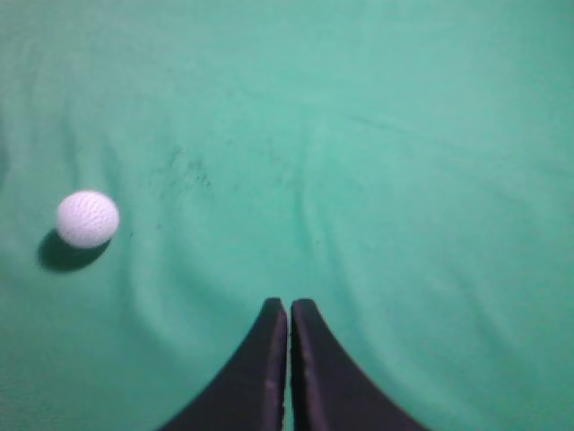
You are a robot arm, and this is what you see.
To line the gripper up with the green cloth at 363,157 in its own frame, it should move 0.073 m to the right and 0.051 m down.
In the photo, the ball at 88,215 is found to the left of the gripper.
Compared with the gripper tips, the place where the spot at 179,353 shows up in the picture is lower.
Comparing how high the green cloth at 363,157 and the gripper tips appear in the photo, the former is higher.
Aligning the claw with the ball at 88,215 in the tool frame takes 0.127 m to the left and 0.058 m down.
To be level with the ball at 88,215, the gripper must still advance 0.167 m.
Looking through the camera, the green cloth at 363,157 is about 0.379 m away.
